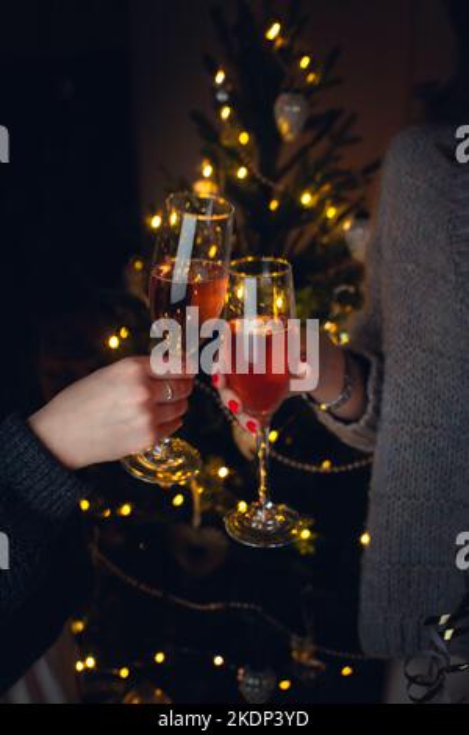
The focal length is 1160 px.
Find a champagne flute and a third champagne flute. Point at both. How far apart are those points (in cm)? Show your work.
Champagne flute: at (182, 290), depth ≈ 85.1 cm
Third champagne flute: at (260, 380), depth ≈ 85.8 cm
Difference across the image ≈ 8.8 cm
Depth difference = 85.8 - 85.1 = 0.7 cm
Total distance = √(difference across the image² + depth difference²) = √(8.8² + 0.7²) = 8.8 cm
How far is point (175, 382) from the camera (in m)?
0.84
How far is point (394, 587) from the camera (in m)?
0.97
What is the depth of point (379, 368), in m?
0.99
